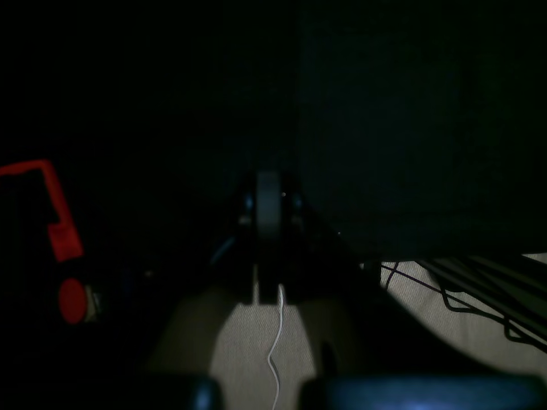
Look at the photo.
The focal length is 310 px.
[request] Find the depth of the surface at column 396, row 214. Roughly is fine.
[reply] 190 millimeters
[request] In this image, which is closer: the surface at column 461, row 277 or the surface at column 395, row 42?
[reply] the surface at column 395, row 42
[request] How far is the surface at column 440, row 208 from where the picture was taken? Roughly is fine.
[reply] 192 millimeters
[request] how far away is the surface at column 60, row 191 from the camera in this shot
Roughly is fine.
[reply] 162 millimeters
